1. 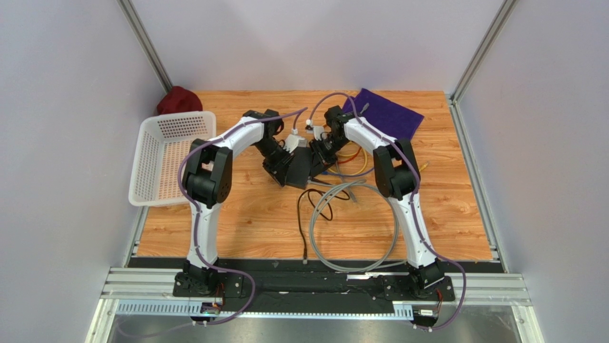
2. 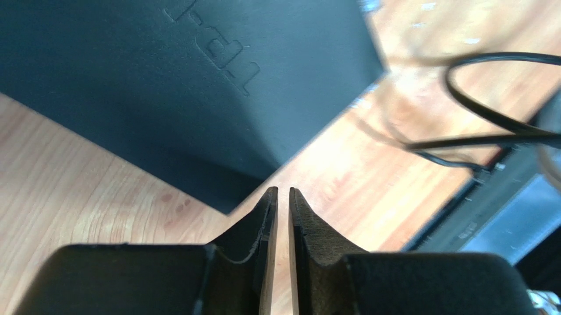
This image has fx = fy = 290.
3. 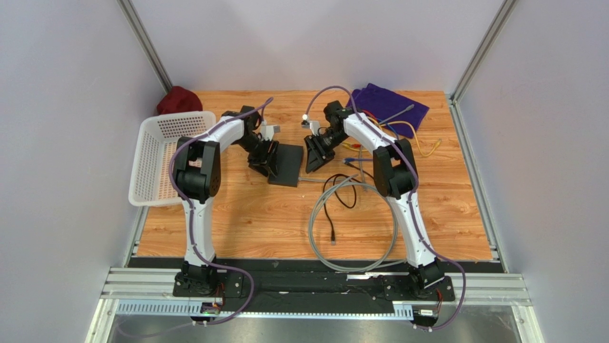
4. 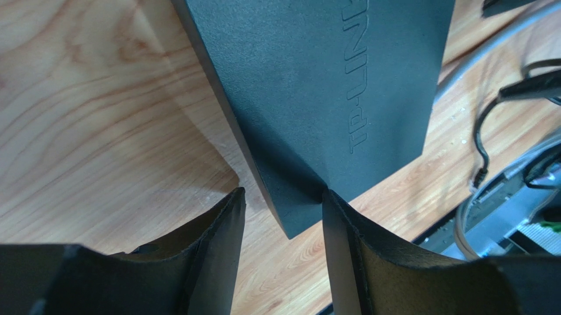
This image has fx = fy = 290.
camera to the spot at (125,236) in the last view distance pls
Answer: Around 13.3 cm.
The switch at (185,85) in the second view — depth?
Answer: It's 9.1 cm away.
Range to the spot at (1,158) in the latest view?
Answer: Looks like 8.9 cm.
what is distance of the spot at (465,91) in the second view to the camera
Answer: 20.7 cm.
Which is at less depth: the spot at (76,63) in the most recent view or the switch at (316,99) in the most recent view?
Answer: Closer: the spot at (76,63) in the most recent view
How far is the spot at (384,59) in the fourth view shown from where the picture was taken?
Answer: 11.3 cm.
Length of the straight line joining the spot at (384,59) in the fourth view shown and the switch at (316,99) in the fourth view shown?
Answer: Just about 3.3 cm.
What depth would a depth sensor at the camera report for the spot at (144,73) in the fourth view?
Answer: Its depth is about 9.5 cm.
